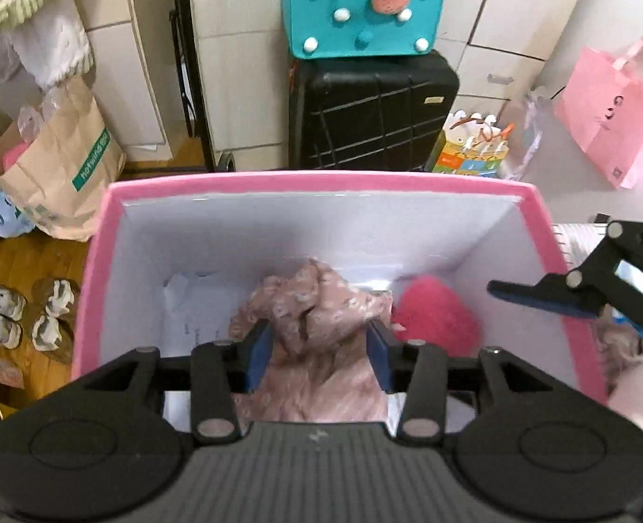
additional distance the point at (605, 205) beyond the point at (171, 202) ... 59.3 cm
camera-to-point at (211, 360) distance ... 9.0 cm
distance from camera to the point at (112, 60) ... 69.7 cm
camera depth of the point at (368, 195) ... 15.2 cm
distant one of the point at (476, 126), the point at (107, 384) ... The point at (476, 126)
